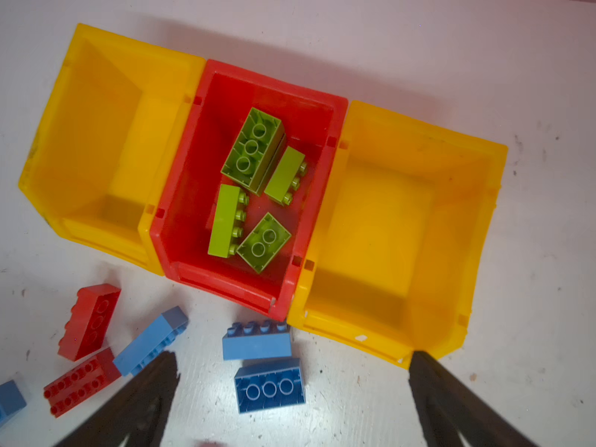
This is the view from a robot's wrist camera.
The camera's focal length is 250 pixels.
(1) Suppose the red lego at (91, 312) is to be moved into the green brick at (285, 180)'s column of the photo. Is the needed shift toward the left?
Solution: no
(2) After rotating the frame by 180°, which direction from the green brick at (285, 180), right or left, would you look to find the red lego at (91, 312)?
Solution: right
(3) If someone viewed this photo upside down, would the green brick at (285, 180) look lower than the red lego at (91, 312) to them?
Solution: yes
